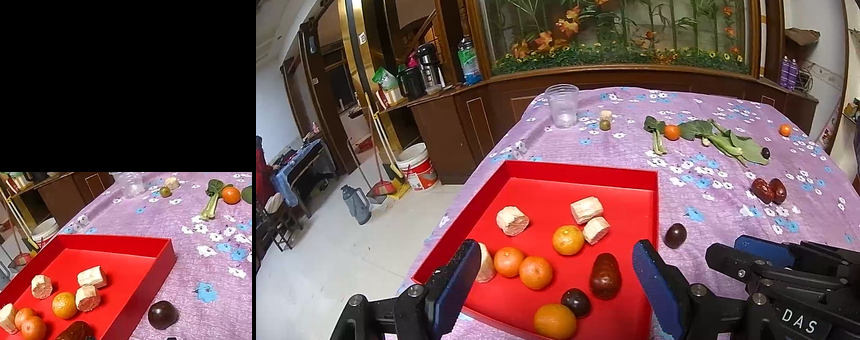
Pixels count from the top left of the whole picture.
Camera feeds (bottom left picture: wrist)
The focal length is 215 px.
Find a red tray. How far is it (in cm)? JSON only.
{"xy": [161, 259], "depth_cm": 23.7}
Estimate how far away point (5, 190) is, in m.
1.702
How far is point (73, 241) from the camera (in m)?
0.366
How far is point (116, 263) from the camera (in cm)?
30.5
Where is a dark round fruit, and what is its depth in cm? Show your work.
Pixel: (162, 313)
Opposite edges: (149, 322), (174, 307)
Apparent span = sqrt((174 - 149)^2 + (322 - 307)^2) = 29 px
True span: about 2.9 cm
Depth = focal length * true span / apparent span = 215 * 2.9 / 29 = 21.5 cm
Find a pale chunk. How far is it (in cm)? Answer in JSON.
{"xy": [172, 182], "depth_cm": 42.6}
